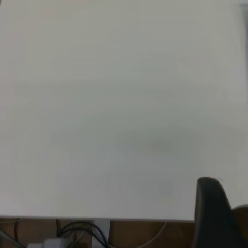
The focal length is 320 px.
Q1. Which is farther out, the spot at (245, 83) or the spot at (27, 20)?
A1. spot at (27, 20)

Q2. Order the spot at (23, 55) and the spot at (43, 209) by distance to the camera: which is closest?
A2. spot at (43, 209)

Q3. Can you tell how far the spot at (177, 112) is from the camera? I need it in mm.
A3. 513

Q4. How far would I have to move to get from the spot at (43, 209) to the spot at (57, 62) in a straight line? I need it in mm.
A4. 259

